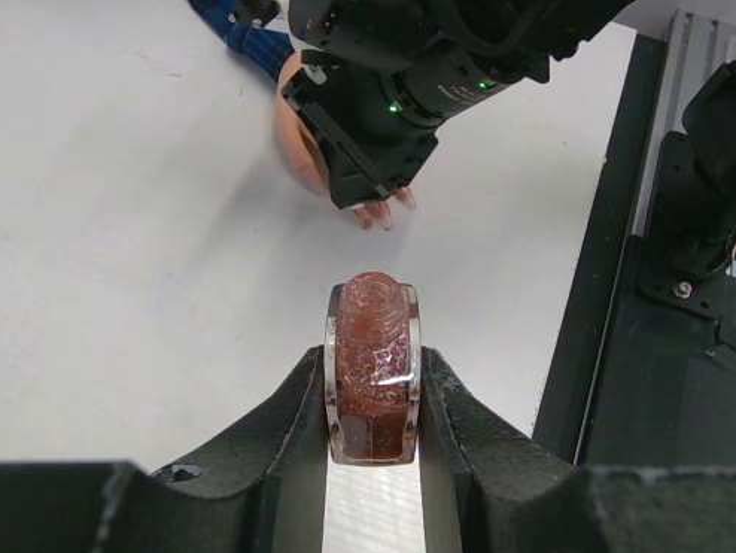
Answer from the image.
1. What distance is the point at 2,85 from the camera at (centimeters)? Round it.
55 centimeters
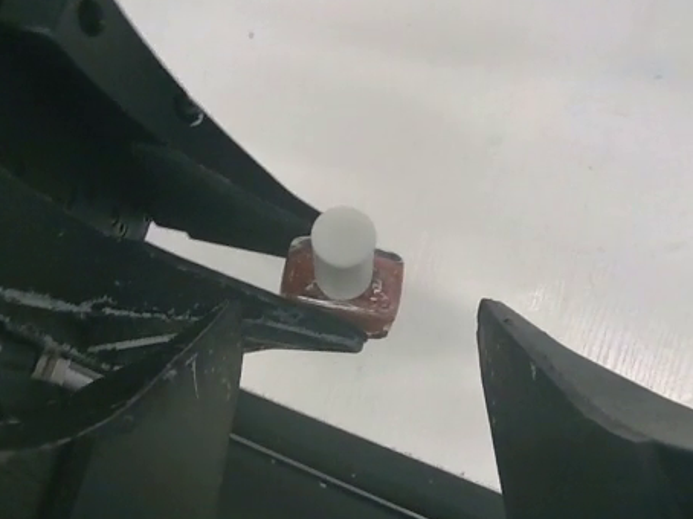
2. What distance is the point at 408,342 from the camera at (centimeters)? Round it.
42 centimeters
